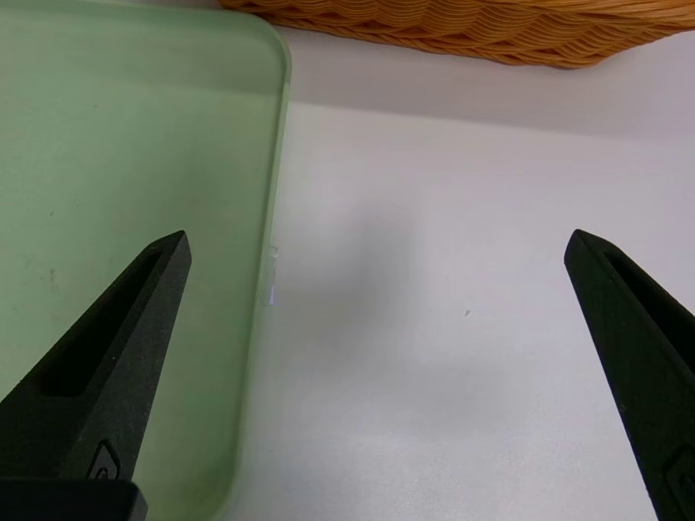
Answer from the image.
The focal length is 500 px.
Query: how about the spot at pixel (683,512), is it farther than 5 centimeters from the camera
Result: yes
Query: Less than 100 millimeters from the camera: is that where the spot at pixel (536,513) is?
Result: no
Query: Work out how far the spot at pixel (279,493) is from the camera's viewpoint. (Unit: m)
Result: 0.228 meters
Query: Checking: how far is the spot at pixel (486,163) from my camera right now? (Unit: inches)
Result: 10.8 inches
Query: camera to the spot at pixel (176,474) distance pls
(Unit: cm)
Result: 22.7 centimeters
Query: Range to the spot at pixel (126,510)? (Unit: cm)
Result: 5.3 centimeters
